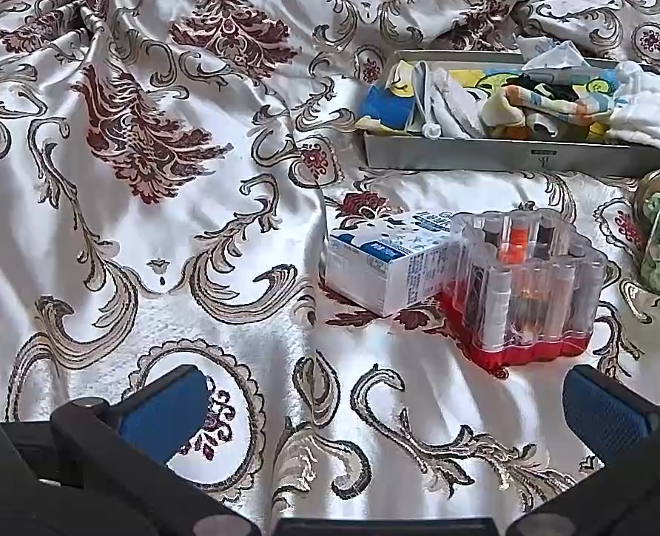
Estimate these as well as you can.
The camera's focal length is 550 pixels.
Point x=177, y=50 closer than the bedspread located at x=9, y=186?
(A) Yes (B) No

(B) No

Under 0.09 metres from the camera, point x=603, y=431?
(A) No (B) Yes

(A) No

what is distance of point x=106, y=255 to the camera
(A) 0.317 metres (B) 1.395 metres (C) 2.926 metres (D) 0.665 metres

(A) 0.317 metres

